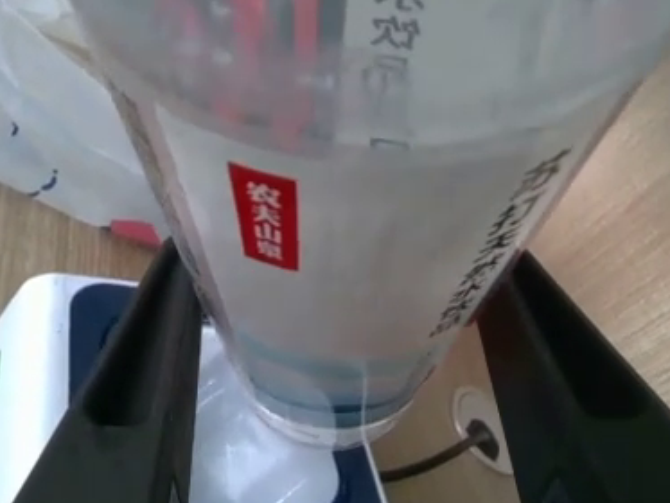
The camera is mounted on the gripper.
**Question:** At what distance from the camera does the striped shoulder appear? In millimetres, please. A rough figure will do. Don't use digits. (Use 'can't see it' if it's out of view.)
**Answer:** can't see it

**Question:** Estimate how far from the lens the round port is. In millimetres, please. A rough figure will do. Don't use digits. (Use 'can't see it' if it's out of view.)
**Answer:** four hundred three millimetres

